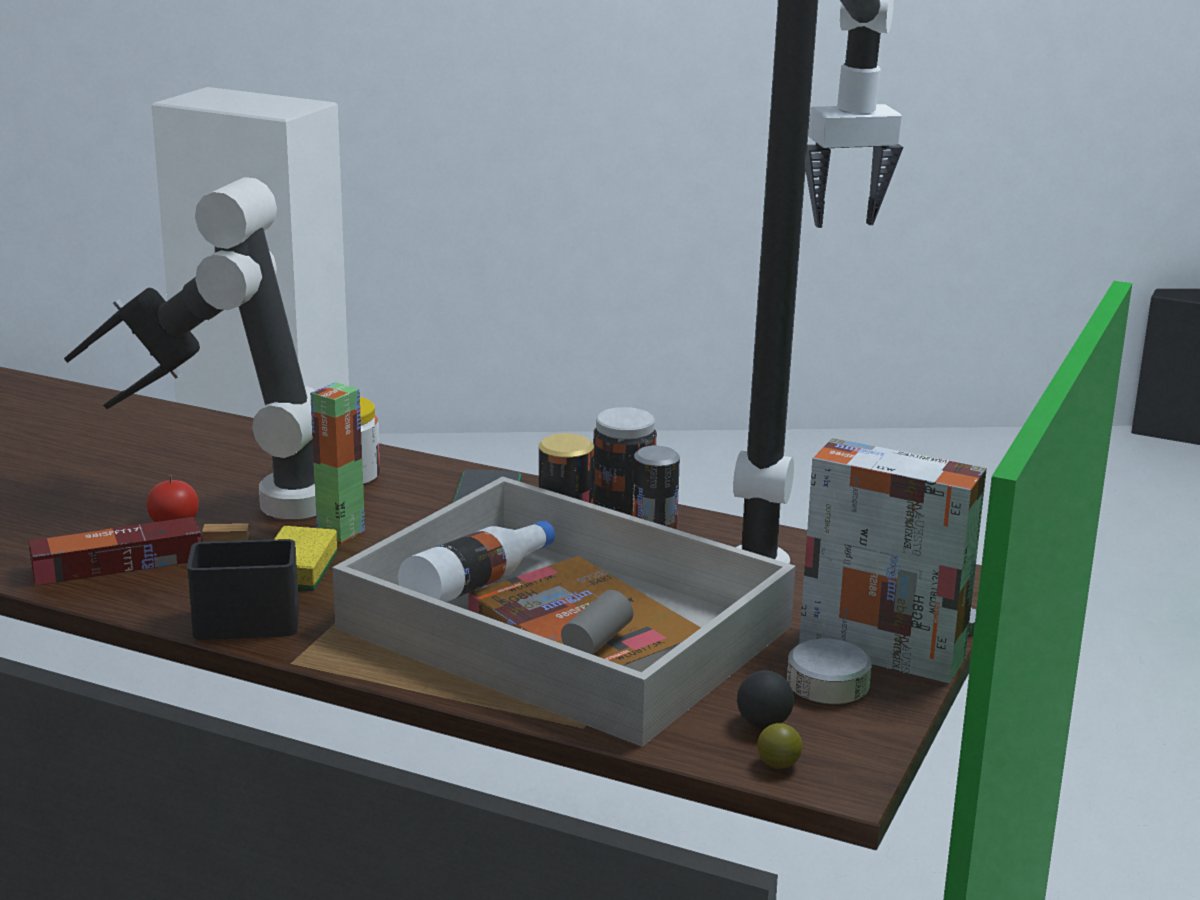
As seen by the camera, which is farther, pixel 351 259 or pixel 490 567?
pixel 351 259

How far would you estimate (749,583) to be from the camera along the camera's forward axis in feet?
6.426

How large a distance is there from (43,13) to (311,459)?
2.315 metres

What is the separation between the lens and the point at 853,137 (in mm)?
2260

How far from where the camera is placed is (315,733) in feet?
10.550

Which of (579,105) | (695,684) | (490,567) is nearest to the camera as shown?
(695,684)

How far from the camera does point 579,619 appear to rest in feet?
5.947

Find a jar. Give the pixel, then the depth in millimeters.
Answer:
[619, 454], 2160 millimeters

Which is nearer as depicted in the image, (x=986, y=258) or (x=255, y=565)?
(x=255, y=565)

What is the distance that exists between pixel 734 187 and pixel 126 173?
145.8cm

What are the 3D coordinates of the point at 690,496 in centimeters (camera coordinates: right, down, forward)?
(21.4, 11.0, 419.8)

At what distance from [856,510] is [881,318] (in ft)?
8.965

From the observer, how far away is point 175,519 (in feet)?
6.875

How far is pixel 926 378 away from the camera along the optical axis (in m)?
4.567

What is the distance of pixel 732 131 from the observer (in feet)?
14.034

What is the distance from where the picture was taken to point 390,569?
197.5cm

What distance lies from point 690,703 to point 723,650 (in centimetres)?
7.0

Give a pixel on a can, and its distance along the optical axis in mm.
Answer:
(829, 671), 1800 mm

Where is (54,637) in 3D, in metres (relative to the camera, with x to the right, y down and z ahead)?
(-1.083, 0.372, 3.522)
